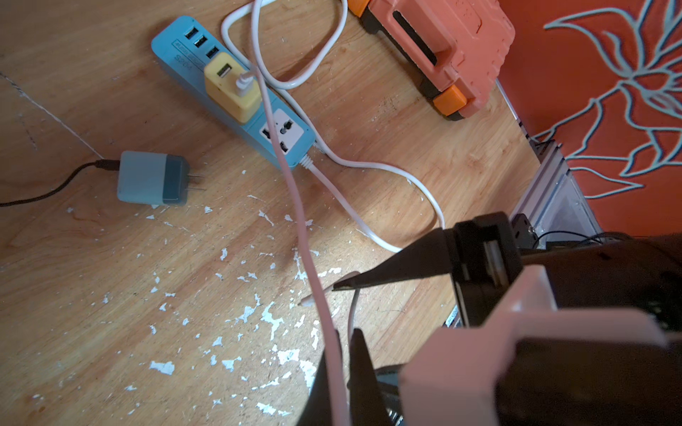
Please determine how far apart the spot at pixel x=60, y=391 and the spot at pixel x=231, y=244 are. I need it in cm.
Around 15.5 cm.
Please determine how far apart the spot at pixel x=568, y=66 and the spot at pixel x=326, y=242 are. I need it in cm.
Around 53.7 cm.
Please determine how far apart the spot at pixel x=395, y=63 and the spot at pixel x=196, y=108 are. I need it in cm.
Around 27.7 cm.
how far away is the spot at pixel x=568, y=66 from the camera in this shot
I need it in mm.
I'd estimate 437 mm.
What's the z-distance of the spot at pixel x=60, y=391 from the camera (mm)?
Looks like 186 mm.
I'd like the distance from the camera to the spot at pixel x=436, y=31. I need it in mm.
Maybe 331 mm.
